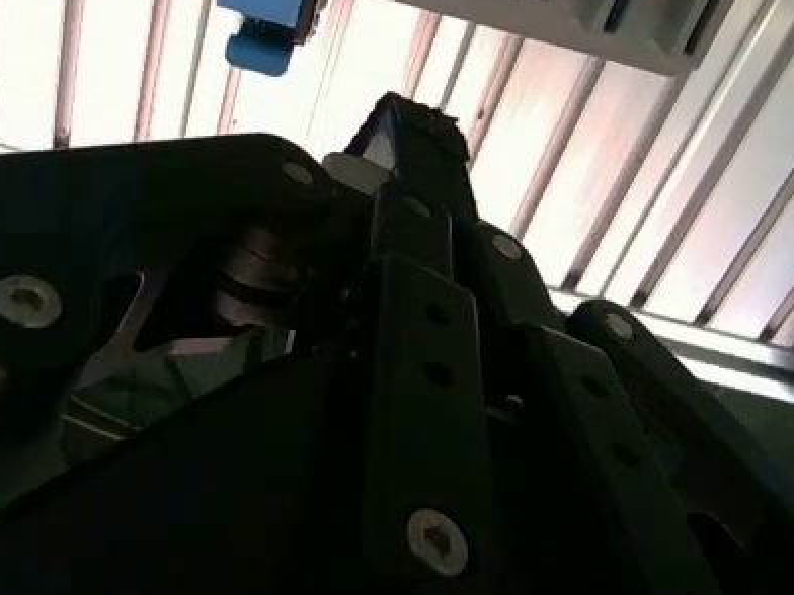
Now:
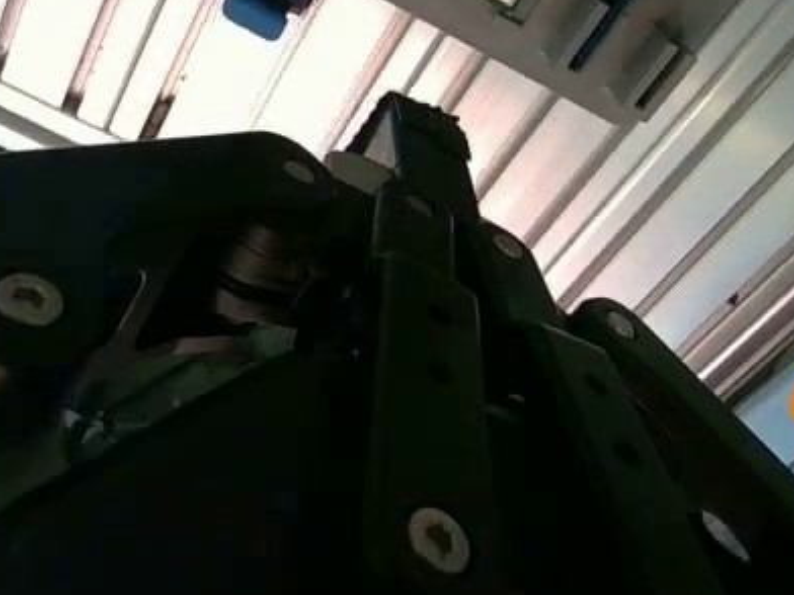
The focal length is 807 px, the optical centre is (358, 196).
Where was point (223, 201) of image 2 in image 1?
on the gripper
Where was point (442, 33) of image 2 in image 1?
[471, 23]
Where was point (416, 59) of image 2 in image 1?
[453, 53]
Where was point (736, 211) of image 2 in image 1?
out of view
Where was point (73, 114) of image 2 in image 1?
hidden
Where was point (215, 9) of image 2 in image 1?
hidden
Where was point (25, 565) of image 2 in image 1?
on the gripper
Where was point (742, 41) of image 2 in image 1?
out of view
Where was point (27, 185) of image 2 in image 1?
on the gripper
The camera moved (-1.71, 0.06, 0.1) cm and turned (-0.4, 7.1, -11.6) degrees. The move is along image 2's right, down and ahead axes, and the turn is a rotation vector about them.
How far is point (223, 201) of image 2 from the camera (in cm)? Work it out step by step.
Match in image 1: it moves with the camera, so can't triangulate
Estimated depth: about 10.0 cm
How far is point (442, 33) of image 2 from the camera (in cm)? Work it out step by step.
Match in image 1: (471, 23)
Lens distortion: small
Corrected for the turn = (471, 23) rotated by (0.4, -7.1, 11.6) degrees = (404, 35)
Shift in x = 404 - 442 = -38 px
Pixels from centre = 404 - 358 = 46 px
Depth = (focal length * move right - pixels from centre * move ahead) / shift = (807 * (-1.71) - 46 * 0.1) / (-38) = (-1379.97 - 4.6) / (-38) = -1384.57 / (-38) = 36.4 cm
